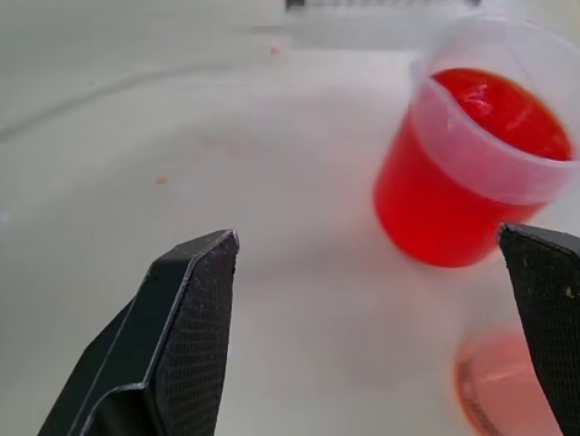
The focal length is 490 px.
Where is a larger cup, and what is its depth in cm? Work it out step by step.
Location: (450, 182)
Edges: (378, 215), (579, 52)
Size in pixels = sqrt((579 - 378)^2 + (215 - 52)^2) = 259 px
Real size: about 12.9 cm
Depth = focal length * real size / size in pixels = 490 * 12.9 / 259 = 24.4 cm
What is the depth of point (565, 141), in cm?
24.1
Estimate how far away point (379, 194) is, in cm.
27.3
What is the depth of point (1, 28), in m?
0.29
